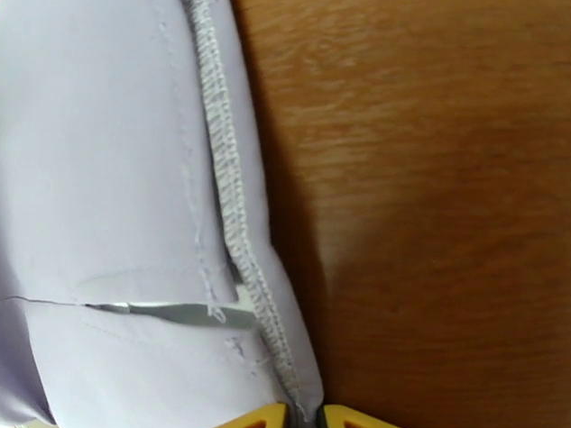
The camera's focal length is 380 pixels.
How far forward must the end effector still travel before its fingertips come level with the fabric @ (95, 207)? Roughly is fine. 3 centimetres.
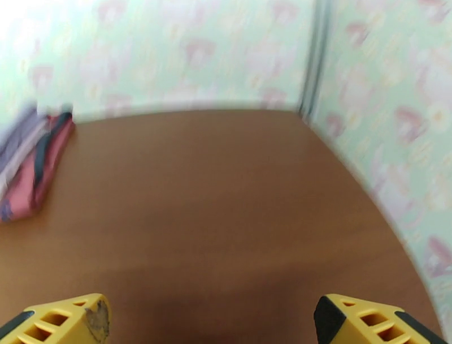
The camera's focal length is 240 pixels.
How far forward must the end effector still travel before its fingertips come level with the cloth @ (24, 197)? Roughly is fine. 11 centimetres.
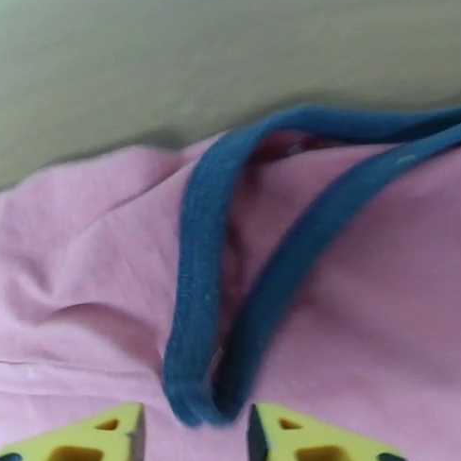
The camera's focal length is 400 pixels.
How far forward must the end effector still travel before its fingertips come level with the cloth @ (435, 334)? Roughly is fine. 3 centimetres.
